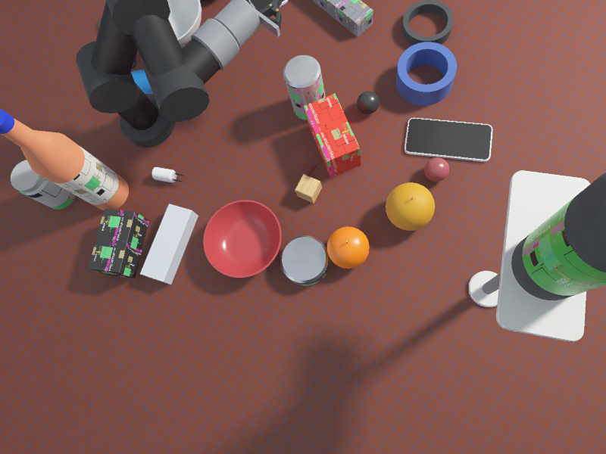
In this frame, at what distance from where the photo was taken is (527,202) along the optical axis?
0.532 meters

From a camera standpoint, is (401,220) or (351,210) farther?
(351,210)

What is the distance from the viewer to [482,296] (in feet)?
2.533

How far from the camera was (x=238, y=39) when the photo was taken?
2.493 ft

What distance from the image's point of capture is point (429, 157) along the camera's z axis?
0.861 meters

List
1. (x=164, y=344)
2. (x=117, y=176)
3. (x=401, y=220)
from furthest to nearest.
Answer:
(x=117, y=176), (x=164, y=344), (x=401, y=220)

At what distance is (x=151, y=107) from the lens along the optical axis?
900 millimetres

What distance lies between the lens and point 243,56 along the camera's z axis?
0.983 m

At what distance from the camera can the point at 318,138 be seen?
82.1 cm

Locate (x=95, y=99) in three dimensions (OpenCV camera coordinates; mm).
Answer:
(-347, -214, 781)

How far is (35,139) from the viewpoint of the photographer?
0.705 m

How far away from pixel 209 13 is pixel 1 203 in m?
0.597

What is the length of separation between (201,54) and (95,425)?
0.656 m

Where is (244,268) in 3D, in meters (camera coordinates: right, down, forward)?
(-0.105, 0.076, 0.838)

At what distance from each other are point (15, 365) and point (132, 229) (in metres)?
0.336

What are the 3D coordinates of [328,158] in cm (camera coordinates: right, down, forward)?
(4.4, -11.9, 80.8)

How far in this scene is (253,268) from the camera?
2.729ft

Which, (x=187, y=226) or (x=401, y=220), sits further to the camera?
(x=187, y=226)

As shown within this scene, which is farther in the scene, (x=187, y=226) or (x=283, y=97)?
(x=283, y=97)

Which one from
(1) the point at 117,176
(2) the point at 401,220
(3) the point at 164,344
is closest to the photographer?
(2) the point at 401,220

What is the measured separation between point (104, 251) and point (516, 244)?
67.4 cm

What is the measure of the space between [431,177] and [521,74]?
0.922ft

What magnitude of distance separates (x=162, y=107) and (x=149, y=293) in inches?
13.63
